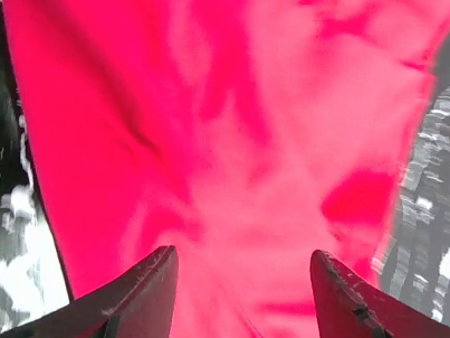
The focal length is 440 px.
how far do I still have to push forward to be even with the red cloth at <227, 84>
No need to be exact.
3 in
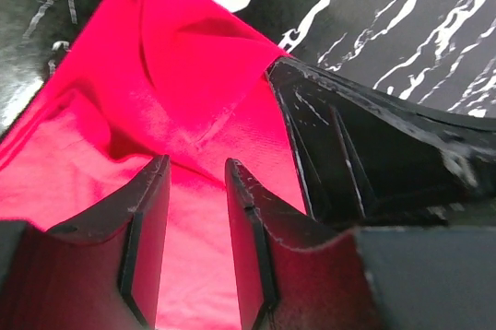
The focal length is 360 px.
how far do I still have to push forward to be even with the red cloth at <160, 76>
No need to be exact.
2 in
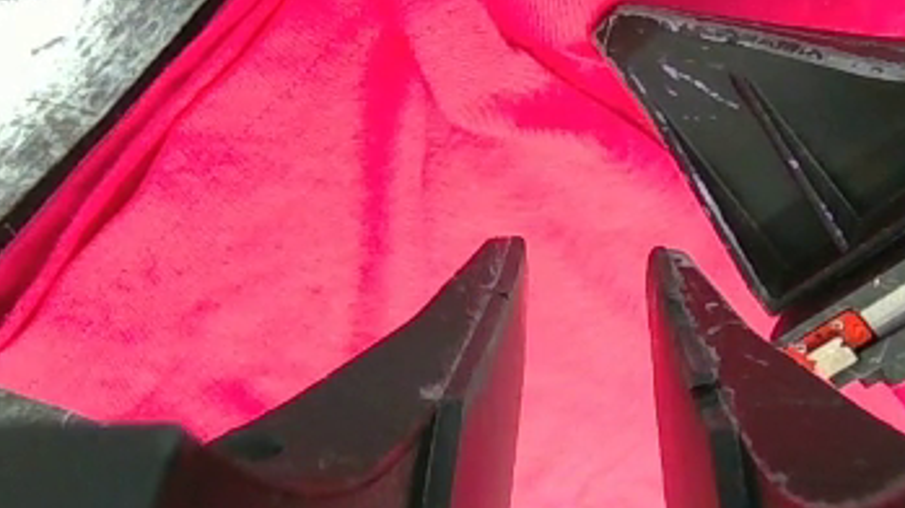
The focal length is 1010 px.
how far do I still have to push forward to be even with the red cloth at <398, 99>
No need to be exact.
3 in
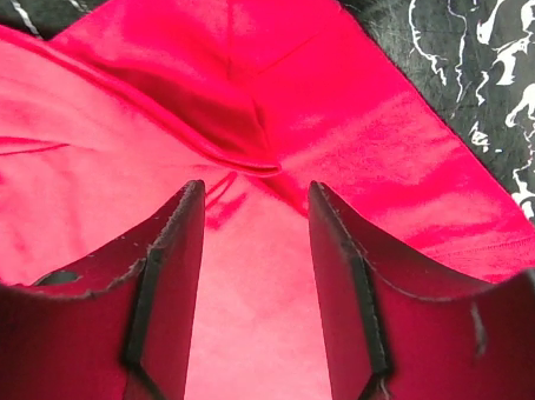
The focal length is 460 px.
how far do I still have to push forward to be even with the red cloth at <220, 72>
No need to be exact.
2 in
